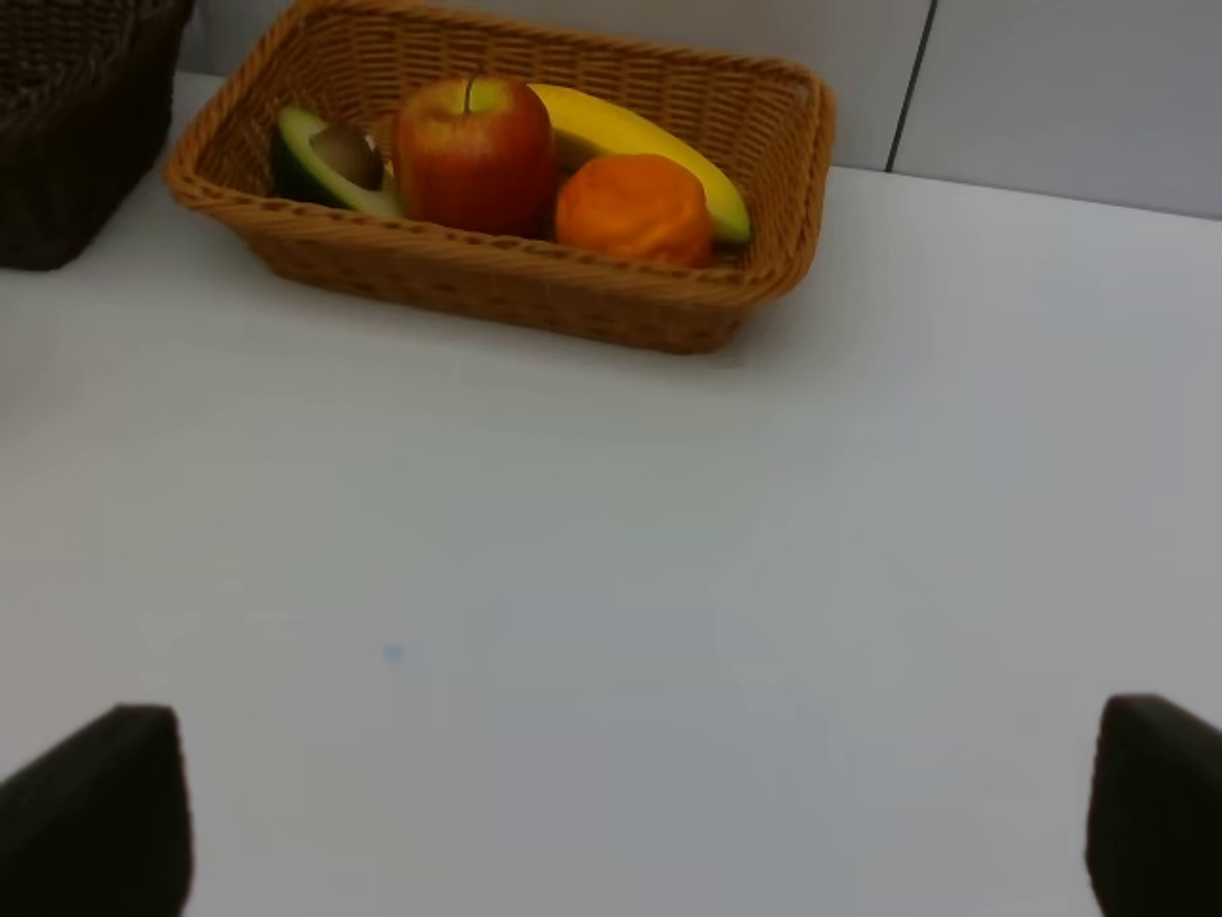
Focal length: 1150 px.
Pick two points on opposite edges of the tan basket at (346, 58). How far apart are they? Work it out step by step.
True size ≈ 29.3 cm
Edges: (195, 122), (819, 221)
Size in pixels = √((819 - 195)² + (221 - 122)²) = 632 px
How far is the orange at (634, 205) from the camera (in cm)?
54.1
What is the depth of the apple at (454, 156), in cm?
54.6
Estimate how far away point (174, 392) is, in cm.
52.5
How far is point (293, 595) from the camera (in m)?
0.454
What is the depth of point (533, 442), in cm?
51.7
